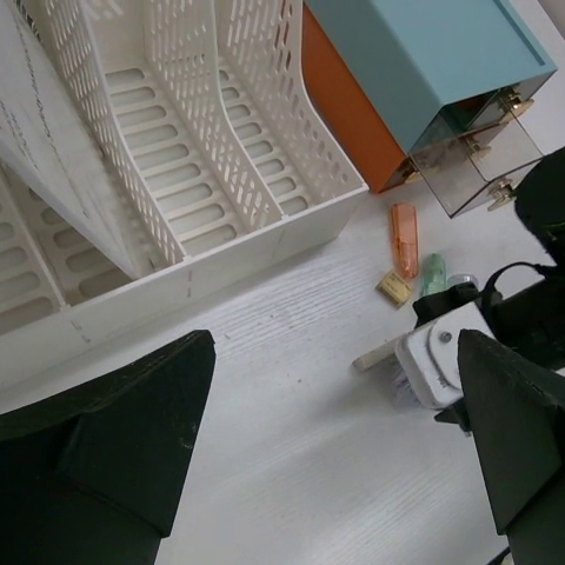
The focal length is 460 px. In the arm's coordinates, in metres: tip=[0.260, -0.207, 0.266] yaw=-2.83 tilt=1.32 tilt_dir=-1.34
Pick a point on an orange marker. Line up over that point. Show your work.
Orange marker: at (403, 212)
Where the gripper would land: (240, 432)
Error right in the image ≈ 0.146 m
Error up in the image ≈ 0.228 m
Image right, in the arm's axes = (cos(yaw), sin(yaw)) = (cos(-2.83), sin(-2.83)) = (-0.952, -0.307)
Image up, in the arm's axes = (-sin(yaw), cos(yaw)) = (0.307, -0.952)
Move = error right · image right + error up · image up = 0.146 · (-0.952, -0.307) + 0.228 · (0.307, -0.952) = (-0.069, -0.262) m
Target = tip + move = (0.260, -0.207) + (-0.069, -0.262) = (0.191, -0.469) m
Distance to move = √((-0.069)² + (-0.262)²) = 0.271 m
Lined up before moving (within 0.02 m)? 0.271 ≥ 0.02, so no
